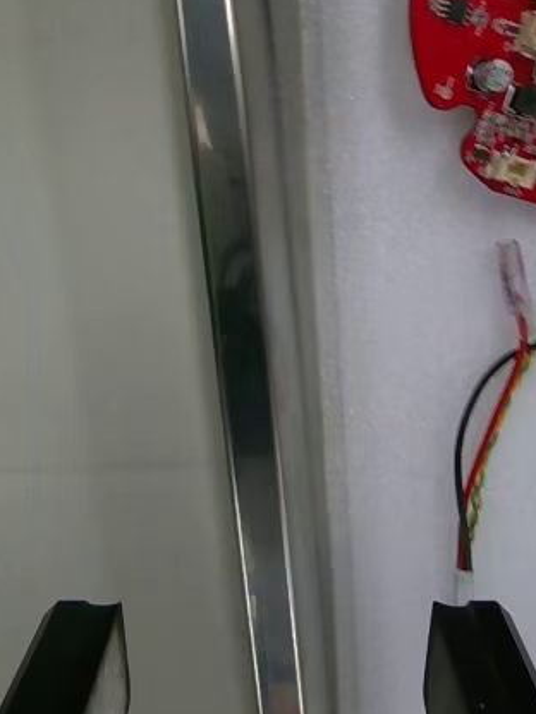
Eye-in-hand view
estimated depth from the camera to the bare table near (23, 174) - 17 cm
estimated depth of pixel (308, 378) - 17 cm
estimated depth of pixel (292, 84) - 15 cm
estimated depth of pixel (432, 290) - 16 cm
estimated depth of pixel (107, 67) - 16 cm
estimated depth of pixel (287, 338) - 16 cm
